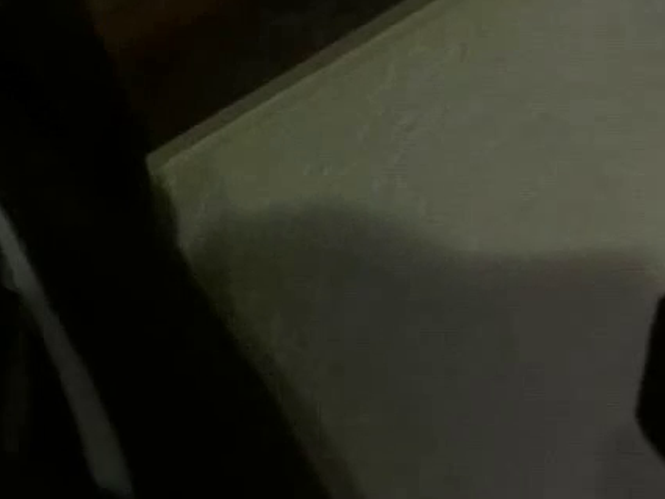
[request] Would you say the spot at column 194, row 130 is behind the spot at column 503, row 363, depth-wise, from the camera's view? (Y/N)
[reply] Y
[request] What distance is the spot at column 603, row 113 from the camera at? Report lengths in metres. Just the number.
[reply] 0.375
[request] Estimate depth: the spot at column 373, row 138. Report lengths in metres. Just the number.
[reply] 0.410
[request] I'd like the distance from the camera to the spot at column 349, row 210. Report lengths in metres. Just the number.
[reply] 0.406
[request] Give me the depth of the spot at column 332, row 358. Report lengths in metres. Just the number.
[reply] 0.394
